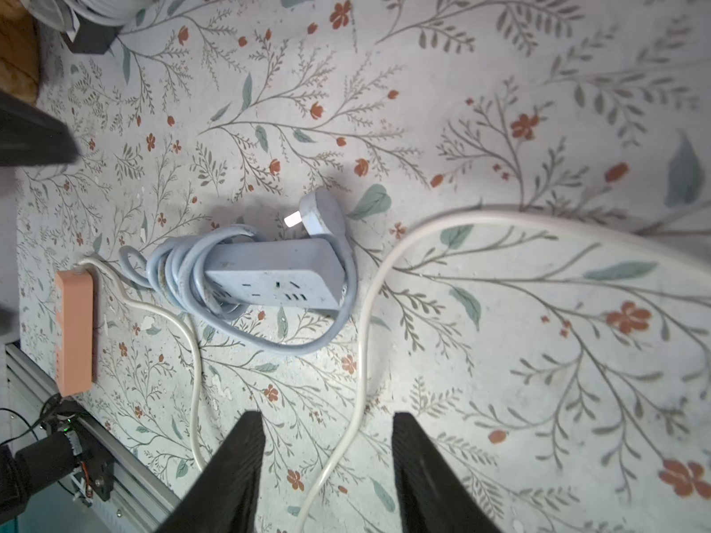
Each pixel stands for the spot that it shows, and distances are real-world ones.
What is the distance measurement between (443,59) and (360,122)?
2.38 inches

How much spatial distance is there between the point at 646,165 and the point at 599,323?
75 mm

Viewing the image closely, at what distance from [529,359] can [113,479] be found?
1.839 ft

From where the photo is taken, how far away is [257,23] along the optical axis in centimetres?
23.5

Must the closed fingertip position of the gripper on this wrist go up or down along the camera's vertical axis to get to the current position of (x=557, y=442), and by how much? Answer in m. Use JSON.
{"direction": "down", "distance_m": 0.045}

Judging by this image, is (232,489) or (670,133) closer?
(232,489)

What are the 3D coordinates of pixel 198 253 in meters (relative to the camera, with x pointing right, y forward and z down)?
(-0.113, 0.203, -0.009)

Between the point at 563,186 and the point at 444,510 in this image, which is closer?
the point at 444,510

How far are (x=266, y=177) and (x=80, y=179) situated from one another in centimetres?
32.8

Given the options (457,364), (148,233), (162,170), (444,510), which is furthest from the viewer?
(148,233)

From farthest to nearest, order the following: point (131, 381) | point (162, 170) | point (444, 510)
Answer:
point (131, 381)
point (162, 170)
point (444, 510)

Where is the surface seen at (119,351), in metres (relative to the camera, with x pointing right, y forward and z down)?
(-0.316, 0.370, 0.105)

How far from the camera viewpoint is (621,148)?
0.525ft

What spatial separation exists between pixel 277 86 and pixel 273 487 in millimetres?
334

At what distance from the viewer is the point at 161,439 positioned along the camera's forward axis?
1.143 ft

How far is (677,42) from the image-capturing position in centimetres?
14.9

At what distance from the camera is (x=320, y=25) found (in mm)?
214

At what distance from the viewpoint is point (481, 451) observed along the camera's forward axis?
20.1 centimetres

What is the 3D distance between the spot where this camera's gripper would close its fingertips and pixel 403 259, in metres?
0.131

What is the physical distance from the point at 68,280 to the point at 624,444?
0.543 meters

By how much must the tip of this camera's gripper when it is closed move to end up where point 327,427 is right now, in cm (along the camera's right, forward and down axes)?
(-1.6, 15.2, 7.5)

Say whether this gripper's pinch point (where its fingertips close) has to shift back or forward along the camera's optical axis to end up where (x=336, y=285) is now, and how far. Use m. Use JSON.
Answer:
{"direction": "forward", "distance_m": 0.106}

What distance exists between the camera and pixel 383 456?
230mm

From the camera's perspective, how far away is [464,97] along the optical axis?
184mm

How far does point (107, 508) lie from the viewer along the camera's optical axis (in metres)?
0.419

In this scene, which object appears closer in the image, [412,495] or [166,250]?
[412,495]

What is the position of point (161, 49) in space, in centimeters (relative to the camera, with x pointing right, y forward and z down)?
(-20.0, 28.3, -20.8)
